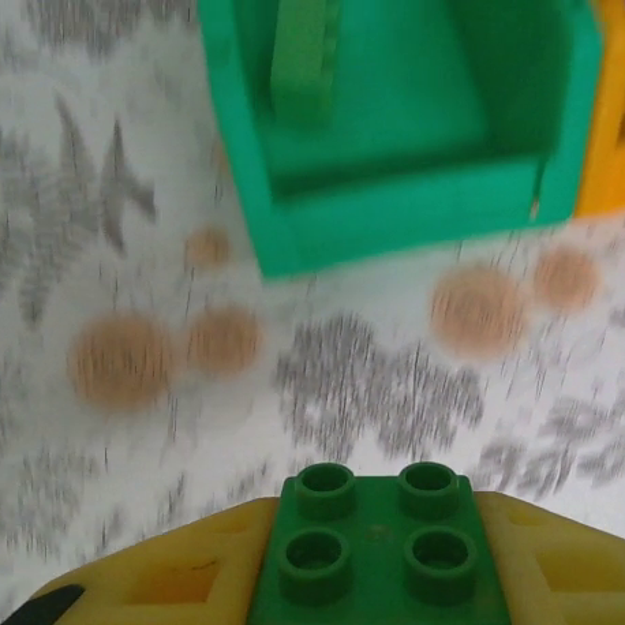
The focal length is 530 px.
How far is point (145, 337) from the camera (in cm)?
21.4
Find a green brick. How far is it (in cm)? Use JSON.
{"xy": [302, 63], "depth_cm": 20.4}
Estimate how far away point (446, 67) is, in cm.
24.3
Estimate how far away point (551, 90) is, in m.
0.186
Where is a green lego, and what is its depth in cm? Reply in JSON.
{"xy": [378, 545], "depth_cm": 7.8}
